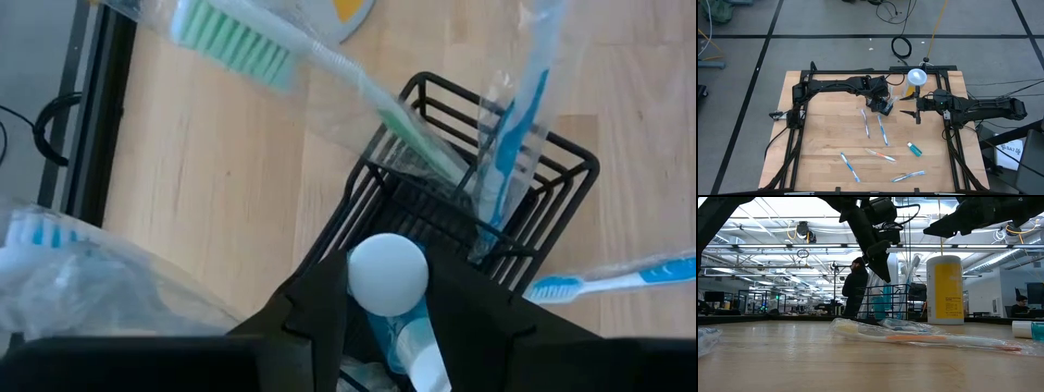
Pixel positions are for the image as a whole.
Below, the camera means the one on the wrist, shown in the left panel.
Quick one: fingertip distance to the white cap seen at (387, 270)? Around 18 mm.
